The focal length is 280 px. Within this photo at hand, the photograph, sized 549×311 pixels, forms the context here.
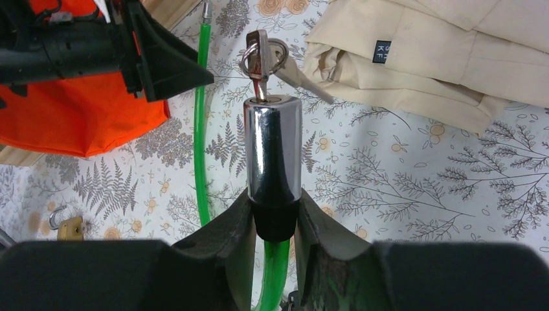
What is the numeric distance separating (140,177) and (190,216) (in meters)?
0.115

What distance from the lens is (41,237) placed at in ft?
1.666

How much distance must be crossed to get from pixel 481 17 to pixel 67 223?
0.612 m

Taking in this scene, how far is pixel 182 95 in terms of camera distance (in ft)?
1.374

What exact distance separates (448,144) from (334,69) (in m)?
0.139

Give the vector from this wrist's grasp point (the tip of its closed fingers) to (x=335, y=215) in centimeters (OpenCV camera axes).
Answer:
(6.5, 4.4, 16.0)

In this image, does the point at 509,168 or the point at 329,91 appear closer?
the point at 509,168

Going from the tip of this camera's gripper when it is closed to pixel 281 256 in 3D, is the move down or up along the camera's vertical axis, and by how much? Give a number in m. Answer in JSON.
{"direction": "down", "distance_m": 0.027}

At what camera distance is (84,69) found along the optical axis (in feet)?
0.916

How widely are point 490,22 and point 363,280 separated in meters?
0.285

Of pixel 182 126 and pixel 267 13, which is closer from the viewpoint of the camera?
pixel 267 13

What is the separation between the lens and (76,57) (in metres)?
0.269

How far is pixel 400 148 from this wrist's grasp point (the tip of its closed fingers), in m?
0.195

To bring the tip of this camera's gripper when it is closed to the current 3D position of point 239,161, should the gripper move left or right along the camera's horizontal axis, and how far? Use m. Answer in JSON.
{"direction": "left", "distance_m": 0.048}

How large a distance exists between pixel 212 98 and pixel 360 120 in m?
0.209

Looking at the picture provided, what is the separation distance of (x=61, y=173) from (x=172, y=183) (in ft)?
0.878

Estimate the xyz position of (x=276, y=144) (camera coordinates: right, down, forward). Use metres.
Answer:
(0.000, -0.006, 0.107)

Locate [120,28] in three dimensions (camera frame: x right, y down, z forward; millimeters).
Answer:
(-148, -123, 263)

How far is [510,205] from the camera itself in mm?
249

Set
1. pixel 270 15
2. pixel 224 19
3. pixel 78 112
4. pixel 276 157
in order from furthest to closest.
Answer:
pixel 78 112
pixel 224 19
pixel 270 15
pixel 276 157

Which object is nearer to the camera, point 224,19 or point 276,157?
point 276,157

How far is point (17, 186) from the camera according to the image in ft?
1.831

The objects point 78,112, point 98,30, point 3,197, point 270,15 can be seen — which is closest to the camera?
point 98,30

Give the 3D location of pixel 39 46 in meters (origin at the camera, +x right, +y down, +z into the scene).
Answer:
(-0.218, -0.103, 0.254)

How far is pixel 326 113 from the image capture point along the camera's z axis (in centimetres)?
32.8

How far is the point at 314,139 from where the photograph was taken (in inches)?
12.99

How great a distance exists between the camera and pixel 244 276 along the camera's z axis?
0.097 m
